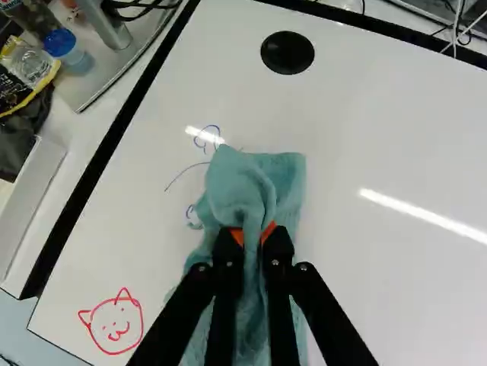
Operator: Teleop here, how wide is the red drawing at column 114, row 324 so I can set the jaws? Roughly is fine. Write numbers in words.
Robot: Sixty-nine millimetres
